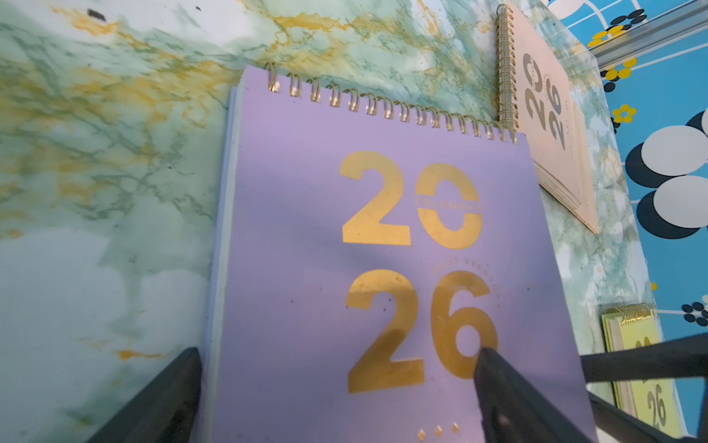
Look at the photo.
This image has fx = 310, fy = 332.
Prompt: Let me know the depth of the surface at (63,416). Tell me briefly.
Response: I'd say 8.1 centimeters.

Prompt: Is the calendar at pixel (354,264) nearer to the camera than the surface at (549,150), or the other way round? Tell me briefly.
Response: Closer: the calendar at pixel (354,264)

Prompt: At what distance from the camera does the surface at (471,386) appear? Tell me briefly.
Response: Approximately 13.3 centimeters.

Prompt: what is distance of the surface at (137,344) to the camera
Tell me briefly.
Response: The camera is 9.2 centimeters from the surface at (137,344).

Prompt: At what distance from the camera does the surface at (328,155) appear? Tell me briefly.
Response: That's 12.3 centimeters.

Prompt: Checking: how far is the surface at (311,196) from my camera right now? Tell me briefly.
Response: The surface at (311,196) sits about 11.6 centimeters away.

